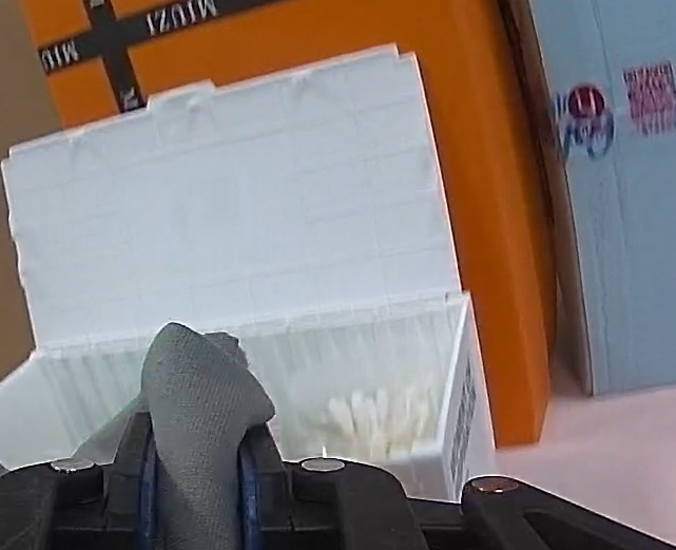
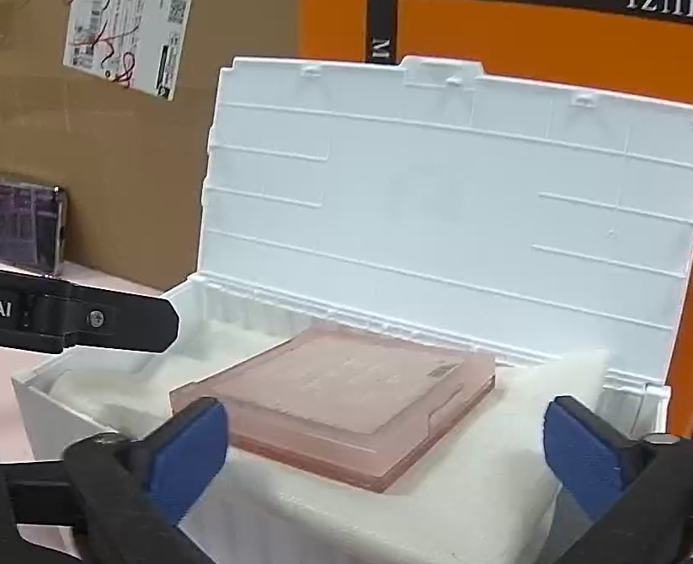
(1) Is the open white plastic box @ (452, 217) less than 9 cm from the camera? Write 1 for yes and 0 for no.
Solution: 0
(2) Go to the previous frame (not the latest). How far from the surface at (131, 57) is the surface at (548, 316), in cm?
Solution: 24.0 cm
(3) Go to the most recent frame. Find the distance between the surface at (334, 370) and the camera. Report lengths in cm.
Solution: 19.1 cm
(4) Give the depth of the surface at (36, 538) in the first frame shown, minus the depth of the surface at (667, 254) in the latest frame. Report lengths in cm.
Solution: -12.4 cm
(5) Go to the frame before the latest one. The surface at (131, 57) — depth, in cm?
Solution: 34.0 cm
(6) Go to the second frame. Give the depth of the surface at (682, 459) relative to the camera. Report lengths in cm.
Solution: 8.5 cm
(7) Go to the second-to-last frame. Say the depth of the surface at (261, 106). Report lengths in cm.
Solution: 32.0 cm
